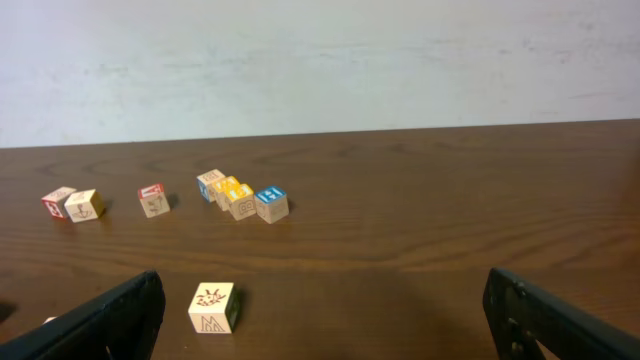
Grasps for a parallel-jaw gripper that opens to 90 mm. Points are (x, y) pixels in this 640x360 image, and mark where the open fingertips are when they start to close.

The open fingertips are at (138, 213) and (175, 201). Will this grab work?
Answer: Yes

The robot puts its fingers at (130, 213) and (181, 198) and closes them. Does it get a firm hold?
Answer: Yes

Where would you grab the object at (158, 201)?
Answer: [[136, 213], [176, 200]]

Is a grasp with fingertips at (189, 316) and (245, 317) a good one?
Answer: Yes

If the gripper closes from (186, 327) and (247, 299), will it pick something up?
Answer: Yes

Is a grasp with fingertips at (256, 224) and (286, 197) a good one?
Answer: Yes

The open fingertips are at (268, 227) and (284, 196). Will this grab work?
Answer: Yes

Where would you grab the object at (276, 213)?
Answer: [[250, 224], [295, 200]]

